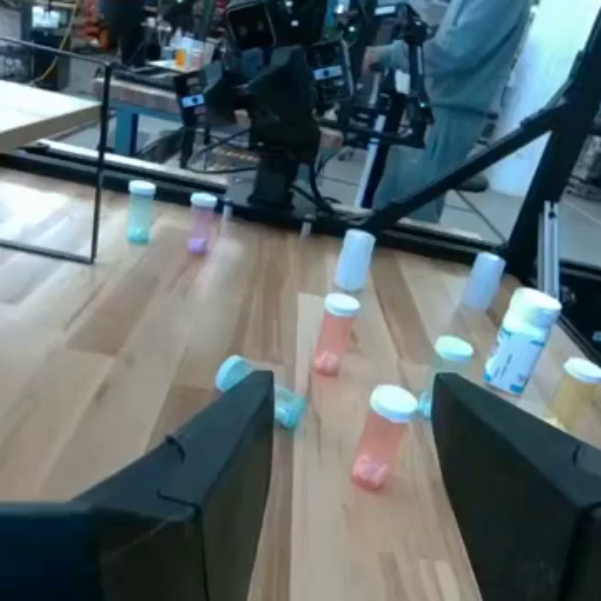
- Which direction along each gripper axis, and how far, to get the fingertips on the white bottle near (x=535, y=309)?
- right 171 millimeters / down 100 millimeters / forward 323 millimeters
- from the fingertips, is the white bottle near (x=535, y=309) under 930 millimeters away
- yep
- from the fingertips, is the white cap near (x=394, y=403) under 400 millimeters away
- yep
